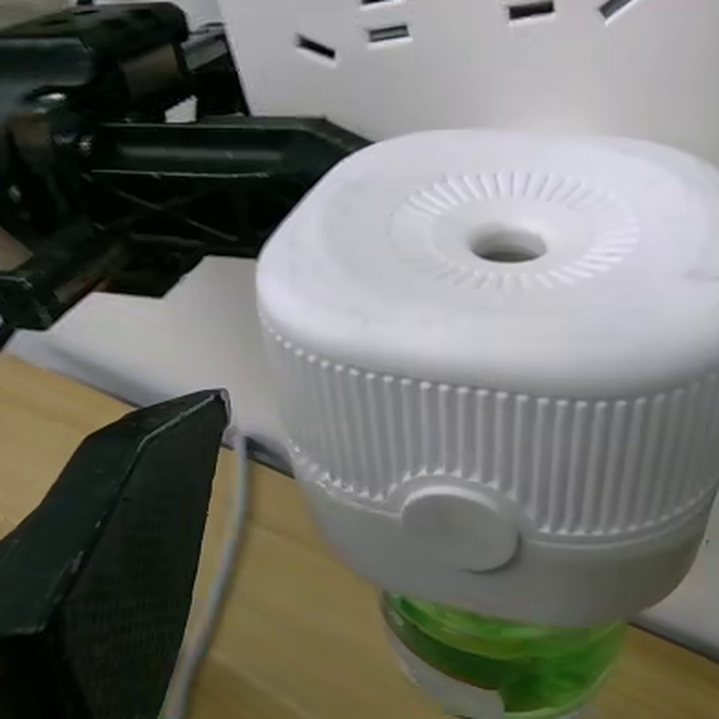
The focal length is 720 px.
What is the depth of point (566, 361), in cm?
6.7
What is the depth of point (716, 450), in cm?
7.5
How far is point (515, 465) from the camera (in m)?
0.07
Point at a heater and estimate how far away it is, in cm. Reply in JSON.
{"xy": [509, 363], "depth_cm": 6.7}
